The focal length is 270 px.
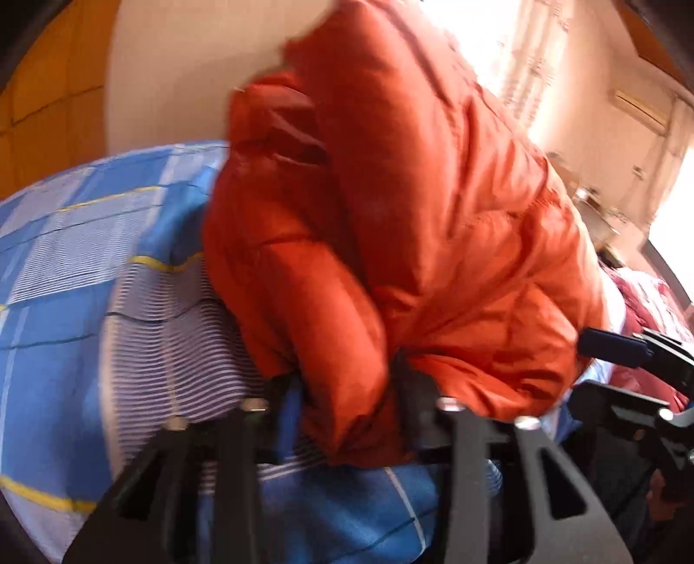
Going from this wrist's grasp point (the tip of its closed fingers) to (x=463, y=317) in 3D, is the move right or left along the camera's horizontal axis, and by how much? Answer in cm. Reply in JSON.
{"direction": "right", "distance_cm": 5.4}

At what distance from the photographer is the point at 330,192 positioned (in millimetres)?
97

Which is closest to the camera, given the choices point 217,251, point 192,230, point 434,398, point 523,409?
point 434,398

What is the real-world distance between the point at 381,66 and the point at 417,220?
0.057m

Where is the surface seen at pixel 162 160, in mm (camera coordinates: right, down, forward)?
(-259, -183, 278)

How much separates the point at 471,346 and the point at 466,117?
0.352 feet

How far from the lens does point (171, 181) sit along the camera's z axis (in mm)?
242

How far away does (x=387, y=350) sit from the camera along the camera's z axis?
0.103m

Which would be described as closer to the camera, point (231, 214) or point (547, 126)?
point (231, 214)

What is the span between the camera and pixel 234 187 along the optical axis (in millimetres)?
108

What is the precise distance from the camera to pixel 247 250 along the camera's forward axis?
11.1 cm

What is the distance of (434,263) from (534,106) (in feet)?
6.855

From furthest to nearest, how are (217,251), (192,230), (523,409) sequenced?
(192,230) → (217,251) → (523,409)

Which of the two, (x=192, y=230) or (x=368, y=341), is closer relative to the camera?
(x=368, y=341)

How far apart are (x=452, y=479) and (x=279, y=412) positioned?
0.175ft

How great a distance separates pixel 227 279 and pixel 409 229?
9.2 centimetres

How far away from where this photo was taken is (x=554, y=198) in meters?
0.120

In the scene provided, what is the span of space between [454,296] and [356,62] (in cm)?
9.9

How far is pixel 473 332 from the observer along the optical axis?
0.371ft

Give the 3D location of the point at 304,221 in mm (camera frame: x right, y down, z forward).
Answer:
(-16, -26, 98)

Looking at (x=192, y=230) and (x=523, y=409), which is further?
(x=192, y=230)

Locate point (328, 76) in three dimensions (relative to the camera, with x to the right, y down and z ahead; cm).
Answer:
(-0.6, -7.4, 7.0)

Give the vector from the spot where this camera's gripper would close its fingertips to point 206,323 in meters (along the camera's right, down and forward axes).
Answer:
(-0.080, -0.015, 0.007)

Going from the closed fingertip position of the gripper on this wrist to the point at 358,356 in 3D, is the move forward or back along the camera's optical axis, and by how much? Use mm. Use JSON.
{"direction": "back", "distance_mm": 41}

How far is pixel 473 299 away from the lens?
0.365ft

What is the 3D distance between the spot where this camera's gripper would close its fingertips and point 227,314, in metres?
0.074

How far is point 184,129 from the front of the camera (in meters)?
0.955
